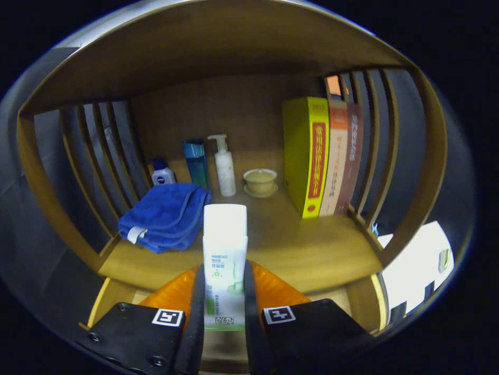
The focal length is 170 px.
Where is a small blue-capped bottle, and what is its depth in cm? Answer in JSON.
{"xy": [162, 174], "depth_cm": 45.8}
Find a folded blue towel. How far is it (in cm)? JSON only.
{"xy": [163, 216], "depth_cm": 32.2}
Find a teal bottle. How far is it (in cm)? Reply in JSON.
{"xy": [196, 162], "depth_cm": 41.3}
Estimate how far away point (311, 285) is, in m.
0.209
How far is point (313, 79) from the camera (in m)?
0.298
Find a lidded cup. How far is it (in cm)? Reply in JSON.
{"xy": [260, 182], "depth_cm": 40.5}
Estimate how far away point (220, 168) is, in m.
0.439
